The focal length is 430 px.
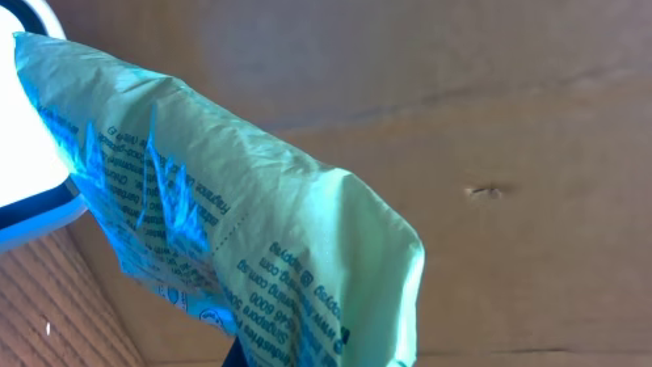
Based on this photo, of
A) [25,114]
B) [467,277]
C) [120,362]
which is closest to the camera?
[25,114]

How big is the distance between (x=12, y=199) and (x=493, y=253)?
0.19 metres

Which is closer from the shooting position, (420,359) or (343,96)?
(343,96)

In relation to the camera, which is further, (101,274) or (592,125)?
(101,274)

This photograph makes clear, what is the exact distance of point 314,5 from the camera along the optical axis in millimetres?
169

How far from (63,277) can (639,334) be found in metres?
0.29

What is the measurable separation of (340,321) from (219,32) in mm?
151

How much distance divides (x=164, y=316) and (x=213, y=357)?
4.1 centimetres

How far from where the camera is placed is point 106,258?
248mm

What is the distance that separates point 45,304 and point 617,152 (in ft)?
0.91

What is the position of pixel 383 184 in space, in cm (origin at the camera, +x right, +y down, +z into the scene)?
(2.6, 0.0, 19.6)

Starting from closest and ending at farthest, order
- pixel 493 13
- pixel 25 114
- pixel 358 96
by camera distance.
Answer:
1. pixel 25 114
2. pixel 493 13
3. pixel 358 96

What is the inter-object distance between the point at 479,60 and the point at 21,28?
16.2 centimetres

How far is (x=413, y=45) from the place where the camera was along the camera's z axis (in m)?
0.17

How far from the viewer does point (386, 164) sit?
19.1cm

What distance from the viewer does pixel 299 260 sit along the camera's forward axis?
71 mm

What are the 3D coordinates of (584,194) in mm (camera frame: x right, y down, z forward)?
(108, 5, 178)

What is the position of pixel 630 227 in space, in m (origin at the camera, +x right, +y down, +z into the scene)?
(0.128, 0.018, 0.180)

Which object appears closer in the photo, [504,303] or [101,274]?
[504,303]

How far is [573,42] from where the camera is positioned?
0.508ft

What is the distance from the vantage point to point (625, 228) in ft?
0.59

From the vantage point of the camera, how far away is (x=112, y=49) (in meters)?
0.20

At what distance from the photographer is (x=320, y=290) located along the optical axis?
0.229 feet
